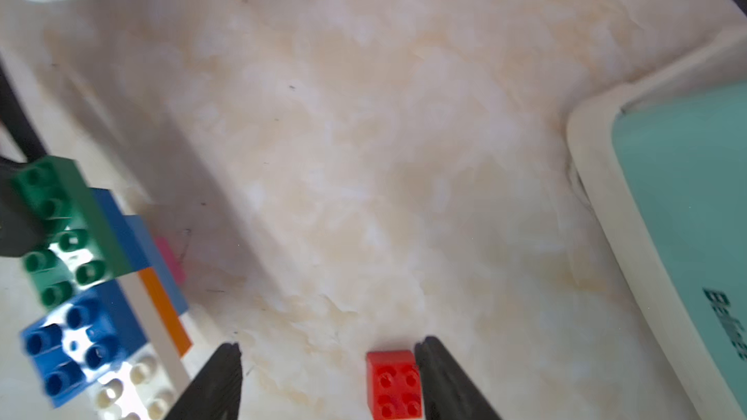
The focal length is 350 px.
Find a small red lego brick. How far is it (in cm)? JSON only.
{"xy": [391, 367], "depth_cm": 22.4}
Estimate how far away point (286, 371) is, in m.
0.234
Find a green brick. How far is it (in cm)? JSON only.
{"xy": [80, 257], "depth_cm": 15.9}
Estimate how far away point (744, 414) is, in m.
0.217
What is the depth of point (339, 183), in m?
0.256
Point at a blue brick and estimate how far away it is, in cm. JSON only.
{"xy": [91, 333], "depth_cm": 14.2}
